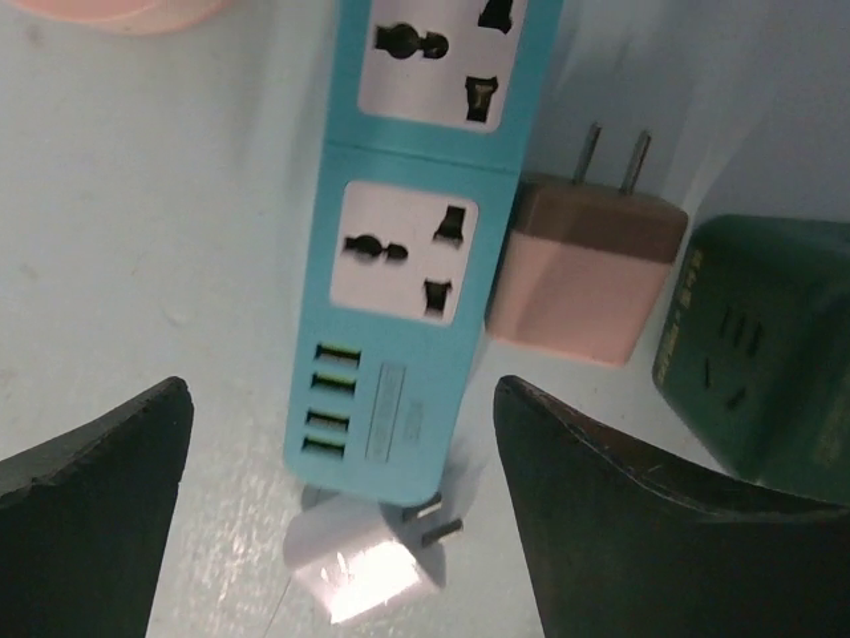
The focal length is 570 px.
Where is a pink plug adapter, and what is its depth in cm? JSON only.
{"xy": [586, 273], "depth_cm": 14.6}
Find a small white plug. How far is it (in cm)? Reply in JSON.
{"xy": [360, 565], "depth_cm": 19.2}
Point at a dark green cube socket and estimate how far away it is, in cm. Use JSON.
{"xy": [789, 346], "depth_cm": 11.8}
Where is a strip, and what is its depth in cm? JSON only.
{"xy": [413, 254], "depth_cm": 14.8}
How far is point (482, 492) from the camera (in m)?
0.21
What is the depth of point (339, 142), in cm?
14.0
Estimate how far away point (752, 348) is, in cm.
12.7
